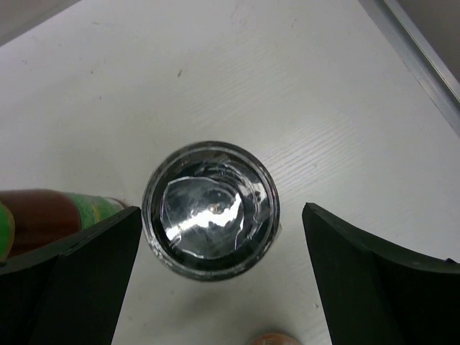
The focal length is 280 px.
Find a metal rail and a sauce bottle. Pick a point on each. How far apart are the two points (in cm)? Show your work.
Metal rail: pixel (420, 60), depth: about 26.2 cm
Sauce bottle: pixel (50, 219), depth: about 16.0 cm
Offset in the image plane: about 31.1 cm
Depth offset = 26.2 - 16.0 = 10.2 cm
Straight-line distance = sqrt(offset in the image plane^2 + depth offset^2) = sqrt(31.1^2 + 10.2^2) = 32.7 cm
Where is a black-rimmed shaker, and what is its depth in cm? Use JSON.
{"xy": [210, 208], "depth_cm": 12.3}
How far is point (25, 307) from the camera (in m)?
0.07
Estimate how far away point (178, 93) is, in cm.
27.8
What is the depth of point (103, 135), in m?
0.28
